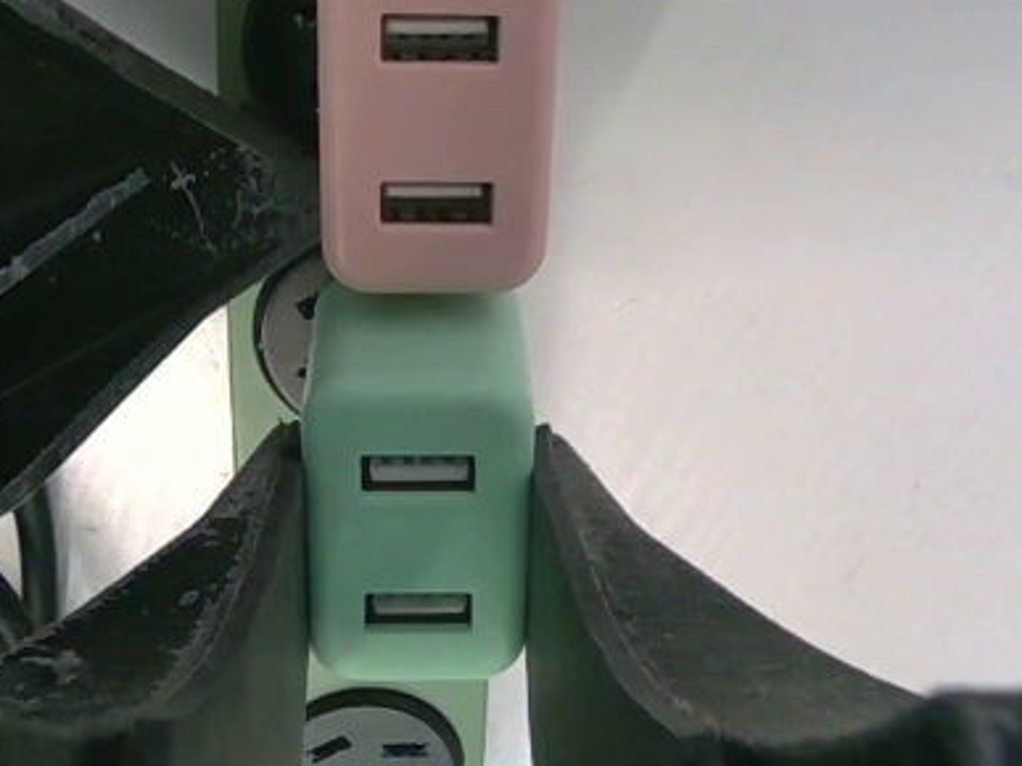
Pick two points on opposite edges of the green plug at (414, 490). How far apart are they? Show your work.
Real span: about 4.5 cm
Edges: (405, 680), (425, 298)
Span in pixels = sqrt((425 - 405)^2 + (680 - 298)^2) = 383 px
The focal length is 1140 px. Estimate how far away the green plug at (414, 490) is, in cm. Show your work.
Depth = focal length * real span / span in pixels = 1140 * 4.5 / 383 = 13.4 cm
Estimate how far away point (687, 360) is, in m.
0.220
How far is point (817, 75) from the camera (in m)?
0.200
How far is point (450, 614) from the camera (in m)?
0.133
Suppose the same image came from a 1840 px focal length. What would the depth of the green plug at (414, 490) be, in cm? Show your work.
Depth = focal length * real span / span in pixels = 1840 * 4.5 / 383 = 21.6 cm
